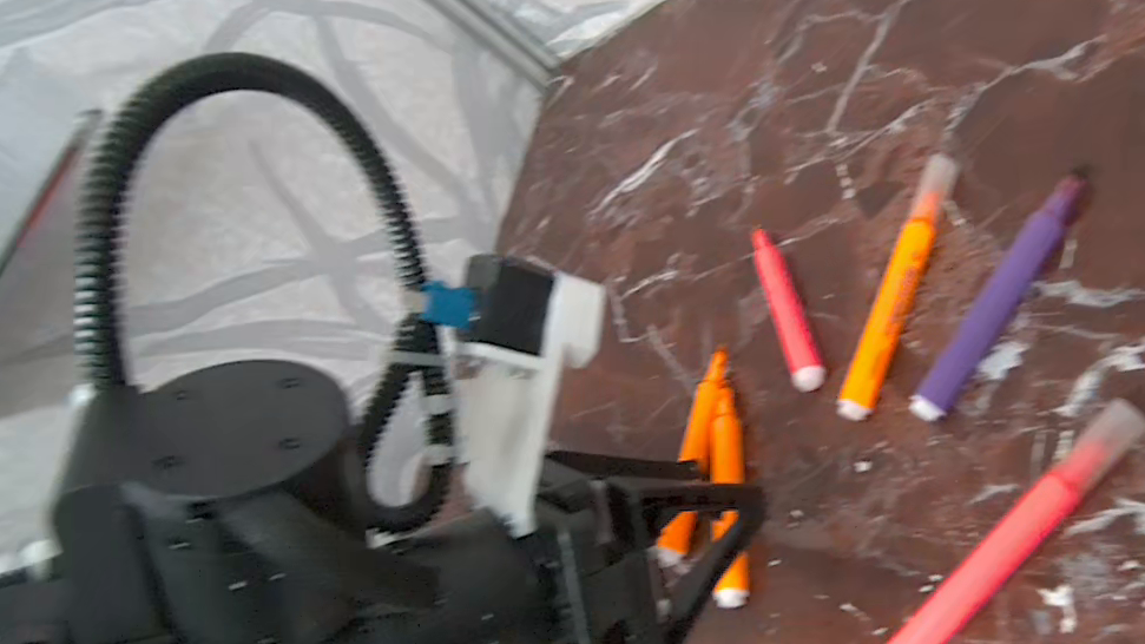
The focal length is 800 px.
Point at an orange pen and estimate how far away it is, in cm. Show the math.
Position in the image: (907, 264)
Endpoints: (850, 418), (948, 157)
Size in the image = √((948 − 850)² + (418 − 157)²) = 279 px
True size ≈ 13.5 cm
Depth = focal length × true size / size in the image = 800 × 13.5 / 279 = 38.7 cm
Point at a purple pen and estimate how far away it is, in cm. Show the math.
Position in the image: (1009, 284)
Endpoints: (922, 418), (1084, 171)
Size in the image = √((1084 − 922)² + (418 − 171)²) = 295 px
True size ≈ 12.3 cm
Depth = focal length × true size / size in the image = 800 × 12.3 / 295 = 33.4 cm
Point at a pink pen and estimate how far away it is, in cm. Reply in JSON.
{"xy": [1111, 432], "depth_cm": 29.8}
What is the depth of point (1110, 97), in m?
0.363
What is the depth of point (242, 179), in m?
0.706
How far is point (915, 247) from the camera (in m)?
0.398
